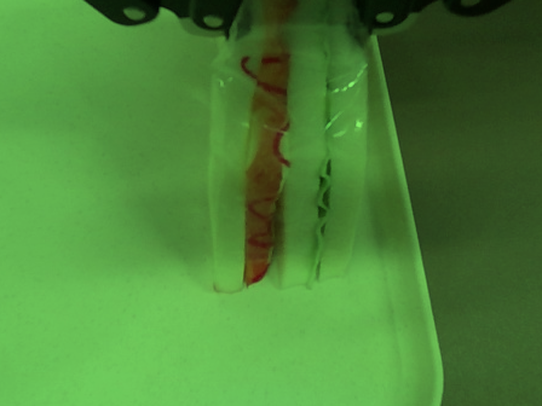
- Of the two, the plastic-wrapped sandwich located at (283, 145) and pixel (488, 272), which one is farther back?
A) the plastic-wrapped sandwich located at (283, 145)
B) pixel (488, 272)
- B
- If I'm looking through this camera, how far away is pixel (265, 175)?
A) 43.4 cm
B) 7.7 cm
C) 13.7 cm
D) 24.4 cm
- C
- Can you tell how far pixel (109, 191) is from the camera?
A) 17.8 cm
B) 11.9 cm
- A
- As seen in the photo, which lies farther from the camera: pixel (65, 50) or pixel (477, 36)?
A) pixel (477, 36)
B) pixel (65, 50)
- A
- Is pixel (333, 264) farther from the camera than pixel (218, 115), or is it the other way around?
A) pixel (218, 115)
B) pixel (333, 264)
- B
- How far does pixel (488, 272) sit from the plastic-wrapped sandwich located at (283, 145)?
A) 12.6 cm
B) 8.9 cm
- A
